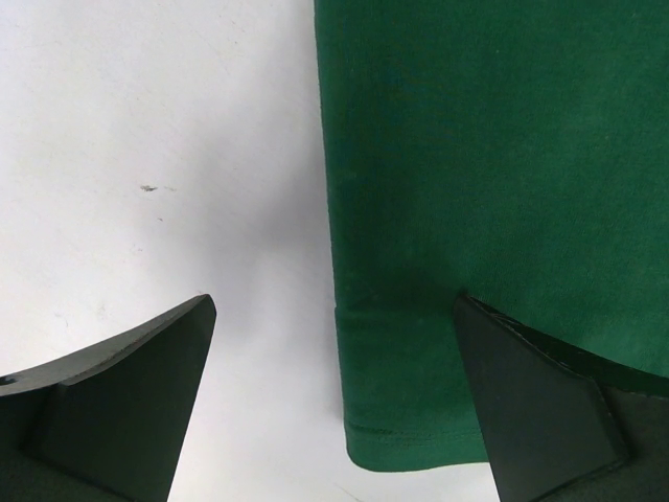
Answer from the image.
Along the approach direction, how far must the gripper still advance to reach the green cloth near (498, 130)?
approximately 2.0 centimeters
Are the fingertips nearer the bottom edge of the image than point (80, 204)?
yes
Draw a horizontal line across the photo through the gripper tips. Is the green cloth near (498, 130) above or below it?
above
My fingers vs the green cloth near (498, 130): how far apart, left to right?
4.7 centimeters right
